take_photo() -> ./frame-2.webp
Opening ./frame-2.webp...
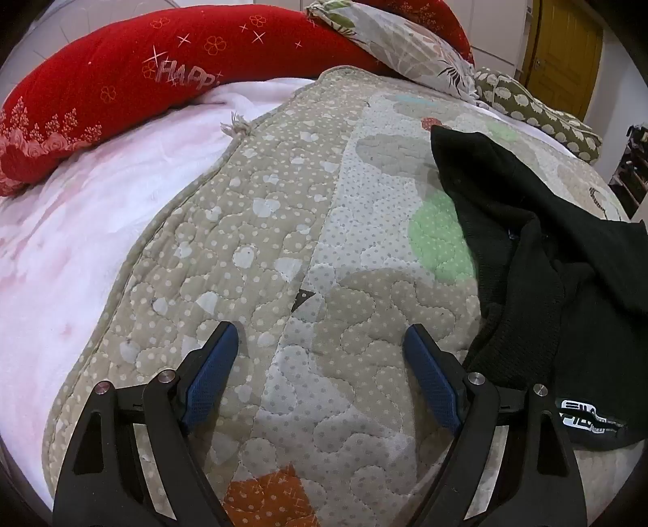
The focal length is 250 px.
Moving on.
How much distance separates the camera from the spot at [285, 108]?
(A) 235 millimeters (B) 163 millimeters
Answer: A
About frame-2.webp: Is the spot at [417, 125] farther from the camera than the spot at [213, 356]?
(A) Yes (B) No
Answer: A
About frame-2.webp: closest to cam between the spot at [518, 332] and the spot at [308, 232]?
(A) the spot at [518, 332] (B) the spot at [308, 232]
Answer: A
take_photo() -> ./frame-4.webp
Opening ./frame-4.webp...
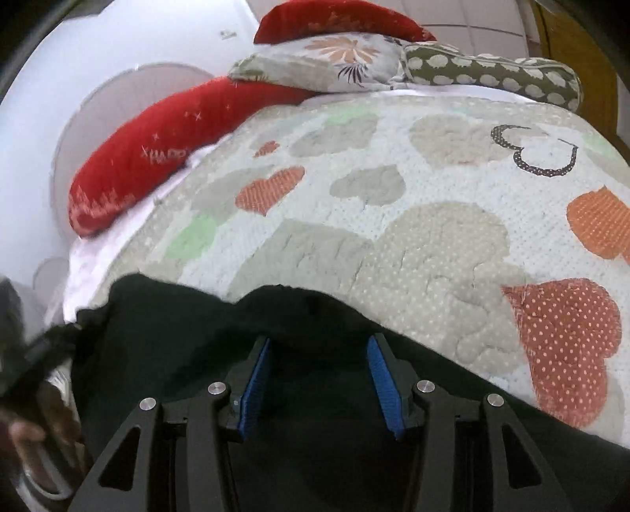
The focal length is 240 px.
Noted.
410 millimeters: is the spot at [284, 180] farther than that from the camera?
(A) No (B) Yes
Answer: A
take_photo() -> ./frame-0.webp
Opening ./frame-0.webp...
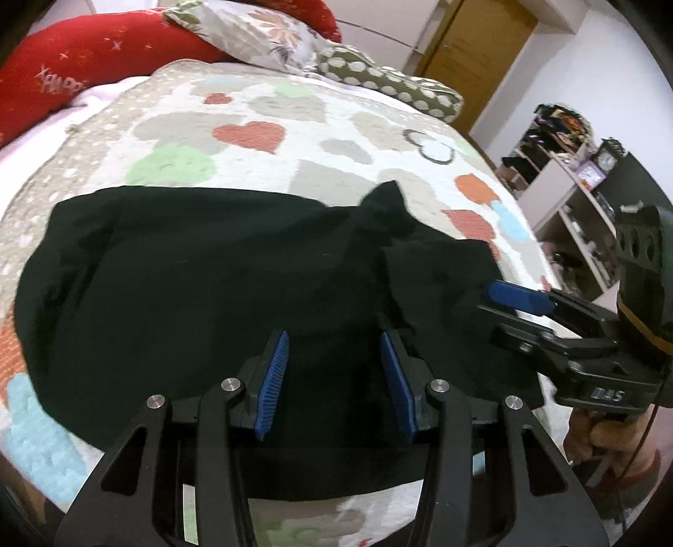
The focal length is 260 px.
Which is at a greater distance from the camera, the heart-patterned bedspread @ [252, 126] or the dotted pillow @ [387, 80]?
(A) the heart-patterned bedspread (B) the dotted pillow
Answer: B
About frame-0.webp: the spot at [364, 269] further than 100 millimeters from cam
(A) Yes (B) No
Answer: A
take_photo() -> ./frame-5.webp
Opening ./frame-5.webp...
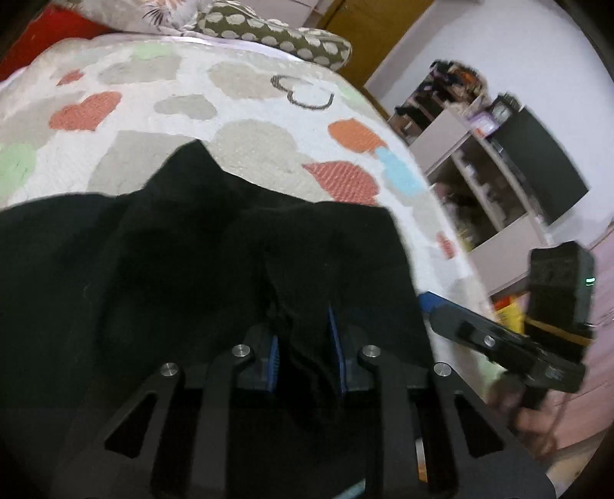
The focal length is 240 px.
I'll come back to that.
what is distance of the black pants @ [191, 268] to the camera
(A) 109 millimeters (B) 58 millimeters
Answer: A
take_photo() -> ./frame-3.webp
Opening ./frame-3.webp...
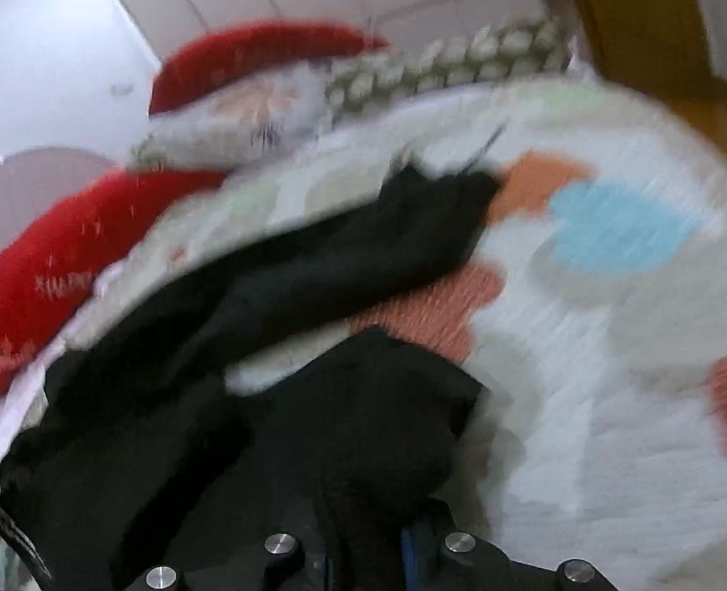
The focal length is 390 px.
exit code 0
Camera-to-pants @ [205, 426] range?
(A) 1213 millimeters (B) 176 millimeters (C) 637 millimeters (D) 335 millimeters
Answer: B
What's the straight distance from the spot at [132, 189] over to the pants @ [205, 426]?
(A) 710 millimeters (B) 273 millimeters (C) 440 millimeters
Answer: A
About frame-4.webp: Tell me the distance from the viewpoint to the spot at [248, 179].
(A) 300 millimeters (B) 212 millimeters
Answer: A
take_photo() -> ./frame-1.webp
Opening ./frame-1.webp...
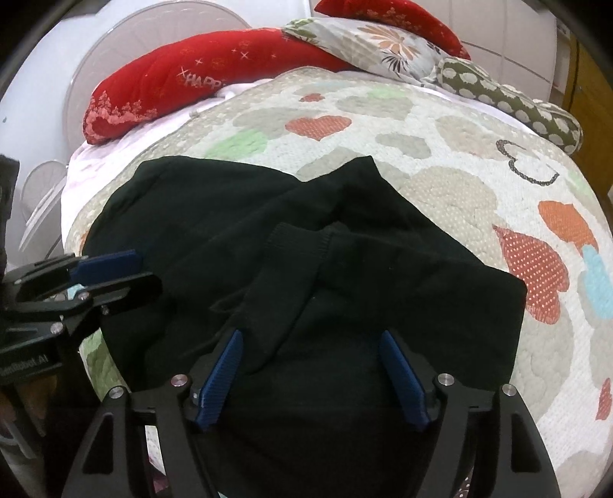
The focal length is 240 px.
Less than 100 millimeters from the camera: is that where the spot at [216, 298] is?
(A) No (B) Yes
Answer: A
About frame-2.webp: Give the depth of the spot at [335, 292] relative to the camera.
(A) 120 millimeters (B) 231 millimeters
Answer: A
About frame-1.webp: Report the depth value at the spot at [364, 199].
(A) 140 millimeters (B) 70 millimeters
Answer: A
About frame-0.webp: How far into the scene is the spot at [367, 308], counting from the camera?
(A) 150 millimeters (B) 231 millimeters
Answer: A
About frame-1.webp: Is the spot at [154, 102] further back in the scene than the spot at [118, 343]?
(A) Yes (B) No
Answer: A
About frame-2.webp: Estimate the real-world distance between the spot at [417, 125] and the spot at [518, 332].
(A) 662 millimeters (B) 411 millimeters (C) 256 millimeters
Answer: C
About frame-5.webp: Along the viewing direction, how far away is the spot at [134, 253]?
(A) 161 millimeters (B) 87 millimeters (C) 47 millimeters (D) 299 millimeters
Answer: B
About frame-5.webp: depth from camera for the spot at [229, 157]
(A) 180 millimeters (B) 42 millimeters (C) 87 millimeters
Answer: A
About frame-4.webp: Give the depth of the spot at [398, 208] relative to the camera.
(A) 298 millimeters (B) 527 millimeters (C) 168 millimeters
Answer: C
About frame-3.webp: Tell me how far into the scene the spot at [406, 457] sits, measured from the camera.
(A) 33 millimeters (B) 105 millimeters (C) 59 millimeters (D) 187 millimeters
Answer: B
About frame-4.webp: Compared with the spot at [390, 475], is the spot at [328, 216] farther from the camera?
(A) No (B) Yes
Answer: B
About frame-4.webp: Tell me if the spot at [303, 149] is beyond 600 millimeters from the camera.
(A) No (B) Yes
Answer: A
